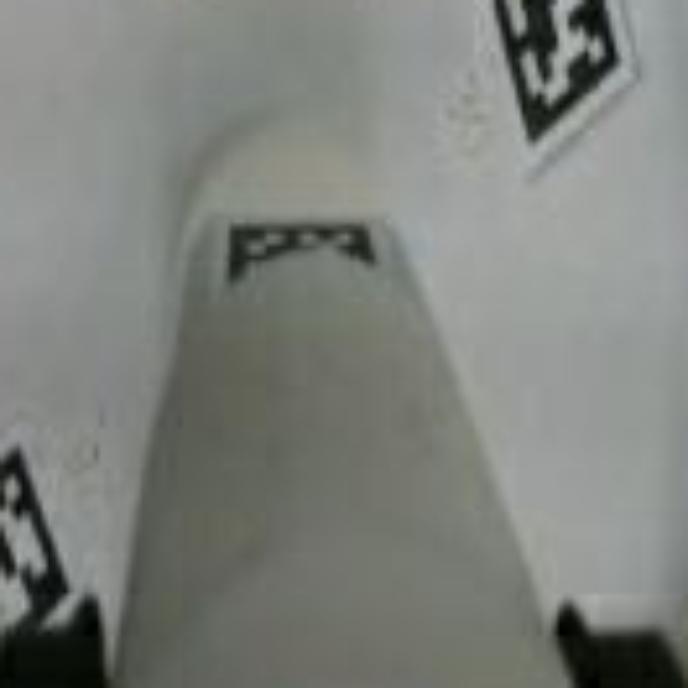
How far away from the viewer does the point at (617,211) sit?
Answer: 16.7 cm
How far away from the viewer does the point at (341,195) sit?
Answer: 15.3 cm
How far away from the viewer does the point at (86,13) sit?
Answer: 14.6 cm
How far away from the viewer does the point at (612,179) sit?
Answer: 16.6 cm
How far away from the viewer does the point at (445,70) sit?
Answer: 15.8 cm
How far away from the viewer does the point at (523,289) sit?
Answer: 16.7 cm
